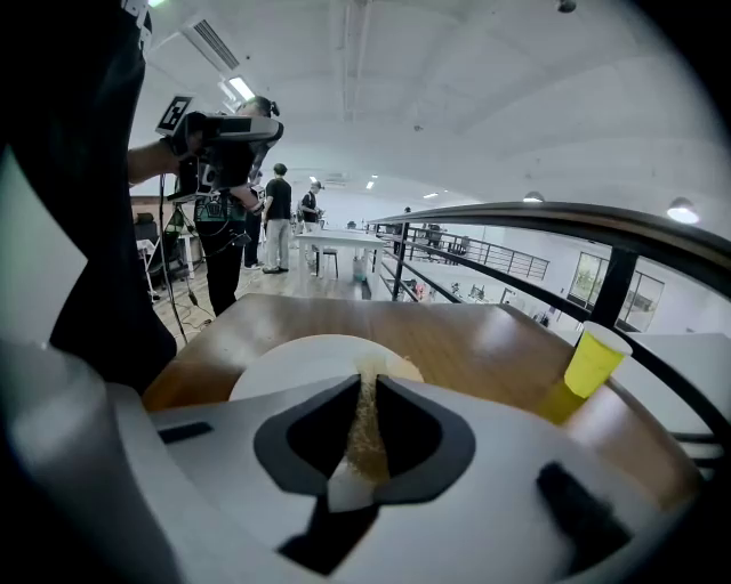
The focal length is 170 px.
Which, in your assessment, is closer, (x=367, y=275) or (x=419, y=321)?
(x=419, y=321)

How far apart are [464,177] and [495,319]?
5.06 m

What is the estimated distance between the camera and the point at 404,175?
3.74m

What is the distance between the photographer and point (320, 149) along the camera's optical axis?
3.32m

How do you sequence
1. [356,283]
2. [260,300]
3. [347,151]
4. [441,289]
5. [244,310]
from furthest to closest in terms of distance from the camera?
[347,151]
[356,283]
[441,289]
[260,300]
[244,310]

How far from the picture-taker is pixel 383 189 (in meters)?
5.94

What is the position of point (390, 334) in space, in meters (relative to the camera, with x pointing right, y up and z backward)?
(0.029, -0.059, -0.231)

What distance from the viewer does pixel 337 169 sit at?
3634 mm

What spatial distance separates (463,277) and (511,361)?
20.179 ft

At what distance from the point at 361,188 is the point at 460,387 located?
7.08 meters

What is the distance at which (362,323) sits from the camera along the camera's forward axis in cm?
25.0

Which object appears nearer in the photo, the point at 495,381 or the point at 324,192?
the point at 495,381

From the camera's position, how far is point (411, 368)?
162 millimetres

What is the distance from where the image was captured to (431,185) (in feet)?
12.63

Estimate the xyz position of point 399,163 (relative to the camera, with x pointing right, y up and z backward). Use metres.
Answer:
(0.730, 3.111, -3.572)

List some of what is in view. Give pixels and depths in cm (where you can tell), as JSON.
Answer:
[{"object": "plate", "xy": [299, 359], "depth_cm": 15.8}, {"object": "cup", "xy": [594, 359]}, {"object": "tan scrub sponge", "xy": [366, 428]}]

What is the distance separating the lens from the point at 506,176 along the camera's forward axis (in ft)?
11.29

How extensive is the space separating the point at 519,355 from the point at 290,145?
16.995 feet
